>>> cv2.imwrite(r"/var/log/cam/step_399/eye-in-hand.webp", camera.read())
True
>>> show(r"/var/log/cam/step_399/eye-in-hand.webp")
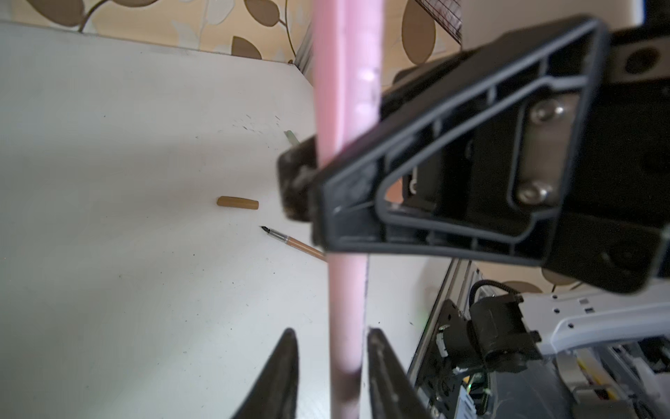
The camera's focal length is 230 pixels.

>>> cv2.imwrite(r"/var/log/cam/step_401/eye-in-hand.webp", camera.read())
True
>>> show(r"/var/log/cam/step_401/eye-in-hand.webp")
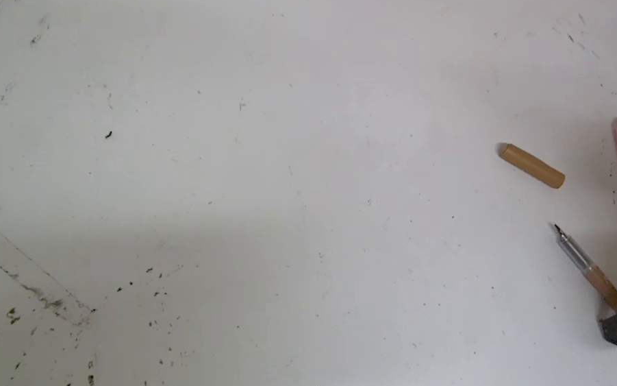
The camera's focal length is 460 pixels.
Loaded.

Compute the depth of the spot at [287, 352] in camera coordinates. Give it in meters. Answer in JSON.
{"result_m": 0.266}
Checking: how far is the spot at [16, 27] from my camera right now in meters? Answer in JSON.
{"result_m": 0.315}
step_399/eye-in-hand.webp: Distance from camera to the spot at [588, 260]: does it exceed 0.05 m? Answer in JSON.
{"result": true}
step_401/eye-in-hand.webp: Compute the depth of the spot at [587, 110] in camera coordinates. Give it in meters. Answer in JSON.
{"result_m": 0.425}
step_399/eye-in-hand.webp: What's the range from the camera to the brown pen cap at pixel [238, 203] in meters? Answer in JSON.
{"result_m": 0.345}
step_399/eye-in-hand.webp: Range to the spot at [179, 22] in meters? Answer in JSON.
{"result_m": 0.474}
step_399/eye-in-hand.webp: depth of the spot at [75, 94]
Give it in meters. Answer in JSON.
{"result_m": 0.312}
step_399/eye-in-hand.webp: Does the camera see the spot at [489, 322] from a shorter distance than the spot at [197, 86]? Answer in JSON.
{"result": true}
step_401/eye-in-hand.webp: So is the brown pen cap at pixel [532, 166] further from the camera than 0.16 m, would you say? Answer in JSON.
{"result": true}
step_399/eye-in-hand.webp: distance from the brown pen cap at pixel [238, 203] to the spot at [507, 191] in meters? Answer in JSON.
{"result_m": 0.337}
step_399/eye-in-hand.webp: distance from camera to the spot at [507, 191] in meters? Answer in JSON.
{"result_m": 0.069}
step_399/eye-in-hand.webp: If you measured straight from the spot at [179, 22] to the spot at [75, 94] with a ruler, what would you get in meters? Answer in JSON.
{"result_m": 0.268}
